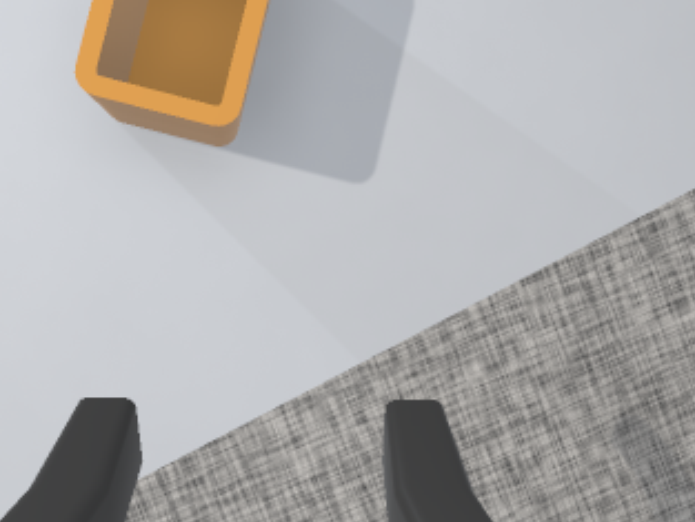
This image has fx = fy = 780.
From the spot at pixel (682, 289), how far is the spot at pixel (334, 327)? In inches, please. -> 7.3
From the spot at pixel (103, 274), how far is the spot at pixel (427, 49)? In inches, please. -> 7.6
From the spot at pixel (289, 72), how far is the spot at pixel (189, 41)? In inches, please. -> 2.0
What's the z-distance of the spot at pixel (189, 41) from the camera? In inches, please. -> 14.5
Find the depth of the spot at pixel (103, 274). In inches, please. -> 14.6
